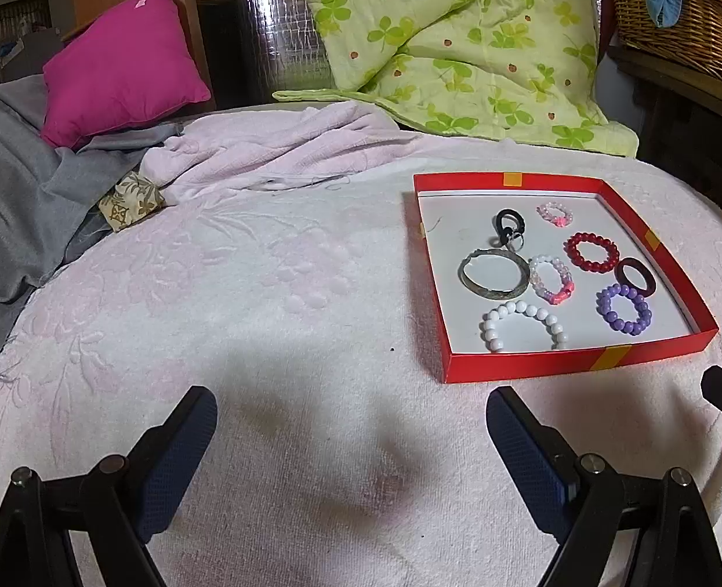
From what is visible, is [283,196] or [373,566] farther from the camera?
[283,196]

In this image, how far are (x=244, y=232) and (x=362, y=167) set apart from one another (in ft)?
0.749

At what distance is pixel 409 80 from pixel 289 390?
773 millimetres

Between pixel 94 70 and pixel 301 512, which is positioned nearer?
pixel 301 512

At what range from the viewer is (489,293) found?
0.915ft

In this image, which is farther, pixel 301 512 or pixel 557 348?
pixel 557 348

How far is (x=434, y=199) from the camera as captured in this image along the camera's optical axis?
0.407 metres

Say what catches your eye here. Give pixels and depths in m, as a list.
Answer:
- shallow red tray (570, 358): 0.208 m
- pink towel (262, 300): 0.305 m

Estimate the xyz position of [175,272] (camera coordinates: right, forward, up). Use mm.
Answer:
(-204, 354, 23)

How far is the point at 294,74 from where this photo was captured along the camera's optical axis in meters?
0.865

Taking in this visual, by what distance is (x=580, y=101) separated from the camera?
0.689 meters

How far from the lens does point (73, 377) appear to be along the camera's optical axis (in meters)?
0.250

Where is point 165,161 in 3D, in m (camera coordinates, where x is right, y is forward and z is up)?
(-0.341, 0.526, 0.232)

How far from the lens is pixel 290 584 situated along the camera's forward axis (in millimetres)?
141

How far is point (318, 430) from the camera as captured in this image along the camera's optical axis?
0.213m

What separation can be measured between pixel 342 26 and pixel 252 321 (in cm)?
79.6

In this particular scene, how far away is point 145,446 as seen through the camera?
7.3 centimetres

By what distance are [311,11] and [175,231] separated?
0.737 meters
